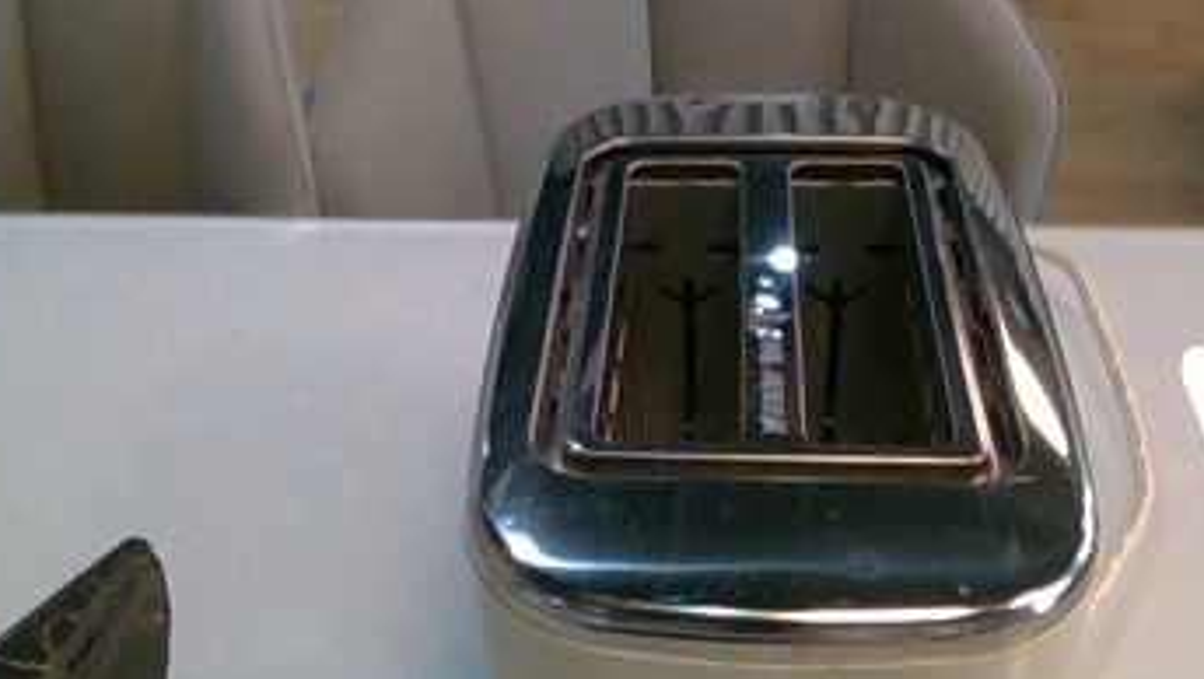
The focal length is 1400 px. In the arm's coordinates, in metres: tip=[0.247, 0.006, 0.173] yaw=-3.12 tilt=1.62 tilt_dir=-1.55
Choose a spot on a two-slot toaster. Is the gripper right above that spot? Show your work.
Two-slot toaster: at (782, 642)
Spot straight below the gripper: below the image
Offset right in the image ≈ 0.021 m
Offset up in the image ≈ 0.152 m
Image right, in the arm's axes = (cos(yaw), sin(yaw)) = (cos(-3.12), sin(-3.12)) = (-1.000, -0.022)
Image up, in the arm's axes = (-sin(yaw), cos(yaw)) = (0.022, -1.000)
Move = offset right * image right + offset up * image up = 0.021 * (-1.000, -0.022) + 0.152 * (0.022, -1.000) = (-0.018, -0.152) m
Goal = tip + move = (0.247, 0.006) + (-0.018, -0.152) = (0.229, -0.146) m
Length of the move = sqrt((-0.018)^2 + (-0.152)^2) = 0.153 m
Lined up (within 0.02 m)? 0.153 >= 0.02, so no
